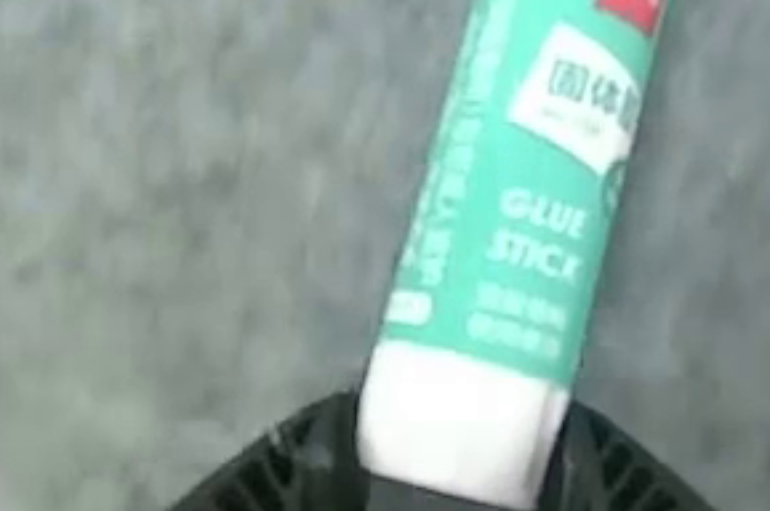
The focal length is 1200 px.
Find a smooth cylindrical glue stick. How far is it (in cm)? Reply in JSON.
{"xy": [478, 355], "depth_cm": 12.5}
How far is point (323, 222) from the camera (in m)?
0.137
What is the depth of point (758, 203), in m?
0.150
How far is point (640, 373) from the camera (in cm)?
14.4
